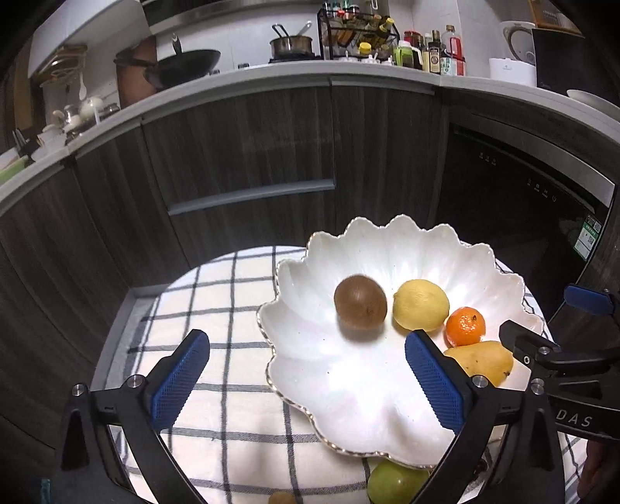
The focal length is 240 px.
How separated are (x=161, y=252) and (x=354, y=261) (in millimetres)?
826

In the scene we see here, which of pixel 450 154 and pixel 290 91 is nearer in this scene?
pixel 290 91

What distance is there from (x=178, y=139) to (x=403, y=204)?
808mm

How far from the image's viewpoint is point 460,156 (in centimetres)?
58.5

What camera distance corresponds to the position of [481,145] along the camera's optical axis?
47.4cm

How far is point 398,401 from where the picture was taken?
0.181 metres

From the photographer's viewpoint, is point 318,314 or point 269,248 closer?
point 318,314

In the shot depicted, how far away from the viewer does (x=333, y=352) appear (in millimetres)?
229

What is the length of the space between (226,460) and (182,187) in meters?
0.764

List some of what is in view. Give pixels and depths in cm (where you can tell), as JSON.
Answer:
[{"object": "mandarin", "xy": [465, 326], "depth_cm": 19.2}, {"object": "brown kiwi", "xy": [360, 302], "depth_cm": 21.1}, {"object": "wok", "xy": [188, 64]}, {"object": "lemon", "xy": [421, 304], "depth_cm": 21.0}, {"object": "green fruit", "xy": [393, 483]}, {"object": "white scalloped bowl", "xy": [388, 248], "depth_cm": 30.3}]

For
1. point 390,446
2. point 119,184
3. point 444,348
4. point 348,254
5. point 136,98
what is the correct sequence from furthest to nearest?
1. point 136,98
2. point 119,184
3. point 348,254
4. point 444,348
5. point 390,446

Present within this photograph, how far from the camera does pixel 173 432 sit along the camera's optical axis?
163mm

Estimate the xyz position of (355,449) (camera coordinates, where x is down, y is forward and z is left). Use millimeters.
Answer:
(114, 111, -29)

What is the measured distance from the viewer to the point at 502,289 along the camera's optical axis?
20.8 centimetres

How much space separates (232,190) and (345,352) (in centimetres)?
65.6

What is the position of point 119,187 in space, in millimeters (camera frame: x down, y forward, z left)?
(-268, 617, 665)

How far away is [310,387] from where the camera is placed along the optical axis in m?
0.182

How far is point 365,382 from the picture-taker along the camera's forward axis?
200mm
